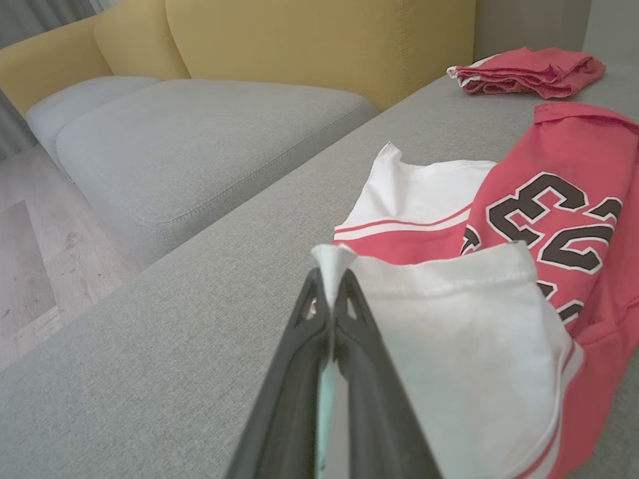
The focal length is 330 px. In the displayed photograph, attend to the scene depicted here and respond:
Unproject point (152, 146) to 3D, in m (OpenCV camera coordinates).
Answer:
(-0.347, -0.193, 0.687)

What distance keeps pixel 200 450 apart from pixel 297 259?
0.156m

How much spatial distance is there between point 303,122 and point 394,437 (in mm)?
641

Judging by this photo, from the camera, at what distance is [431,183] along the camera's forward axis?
30.6 centimetres

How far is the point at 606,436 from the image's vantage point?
150mm

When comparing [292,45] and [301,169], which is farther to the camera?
[292,45]

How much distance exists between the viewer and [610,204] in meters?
0.212

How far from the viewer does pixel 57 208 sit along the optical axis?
1.538 m

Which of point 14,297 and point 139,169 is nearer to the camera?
point 139,169

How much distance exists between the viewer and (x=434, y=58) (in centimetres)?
70.7

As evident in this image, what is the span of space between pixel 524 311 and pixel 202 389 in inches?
7.81

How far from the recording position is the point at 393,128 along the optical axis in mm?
457

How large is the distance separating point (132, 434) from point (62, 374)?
114 mm

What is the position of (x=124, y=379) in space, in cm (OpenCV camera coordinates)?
(-14.7, 10.5, 24.0)

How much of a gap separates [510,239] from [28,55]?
9.001 feet

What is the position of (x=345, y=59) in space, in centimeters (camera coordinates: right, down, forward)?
(6.1, -41.5, 75.7)

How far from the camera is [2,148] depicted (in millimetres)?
2598

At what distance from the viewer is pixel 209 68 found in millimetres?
1247

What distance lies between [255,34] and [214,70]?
35.6cm

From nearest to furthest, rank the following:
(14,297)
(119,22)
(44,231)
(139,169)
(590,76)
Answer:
(590,76)
(139,169)
(14,297)
(44,231)
(119,22)

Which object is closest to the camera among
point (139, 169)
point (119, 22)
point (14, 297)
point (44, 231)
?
point (139, 169)

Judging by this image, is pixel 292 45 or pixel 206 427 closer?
pixel 206 427

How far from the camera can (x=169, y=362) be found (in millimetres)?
240
